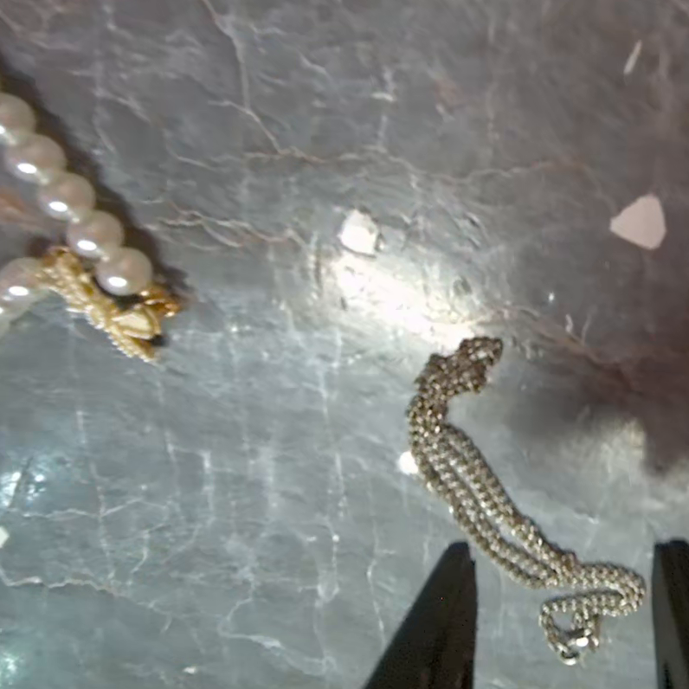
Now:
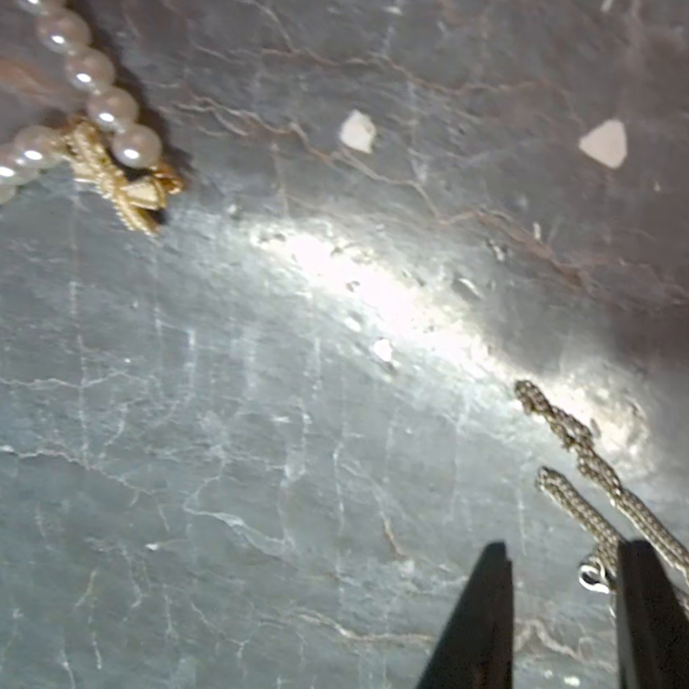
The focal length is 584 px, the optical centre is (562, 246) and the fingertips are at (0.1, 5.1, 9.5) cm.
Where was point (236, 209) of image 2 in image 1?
[238, 326]
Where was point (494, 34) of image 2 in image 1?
[501, 112]
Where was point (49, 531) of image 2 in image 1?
[86, 658]
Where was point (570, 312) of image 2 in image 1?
[615, 411]
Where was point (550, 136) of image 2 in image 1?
[576, 219]
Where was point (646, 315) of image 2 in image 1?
out of view
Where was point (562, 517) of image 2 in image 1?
[621, 627]
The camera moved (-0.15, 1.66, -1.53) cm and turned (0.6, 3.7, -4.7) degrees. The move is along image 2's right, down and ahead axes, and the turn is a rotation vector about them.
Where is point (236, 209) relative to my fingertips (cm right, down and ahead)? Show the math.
Match in image 1: (238, 326)
Lens distortion: small, but non-square pixels can throw off triangulation
Estimated depth: about 12.0 cm
Right of the camera = (x - centre x) * depth / focal length = (236 - 562) * 12.0 / 584 = -6.7 cm
Down from the camera = (y - centre y) * depth / focal length = (209 - 246) * 12.0 / 584 = -0.8 cm
Offset = (right, down, depth) - fingertips = (-6.7, -0.8, 12.0) - (0.1, 5.1, 9.5) = (-6.8, -5.9, 2.5) cm
Would the fingertips close on that exact spot? no
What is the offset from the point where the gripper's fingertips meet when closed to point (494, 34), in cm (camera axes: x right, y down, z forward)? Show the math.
Match in image 1: (501, 112)
Lens distortion: small, but non-square pixels can throw off triangulation
Estimated depth: about 10.8 cm
Right of the camera: about -1.3 cm
Down from the camera: about -3.7 cm
Offset = (right, down, depth) - fingertips = (-1.3, -3.7, 10.8) - (0.1, 5.1, 9.5) = (-1.4, -8.8, 1.3) cm
Would the fingertips close on that exact spot? no
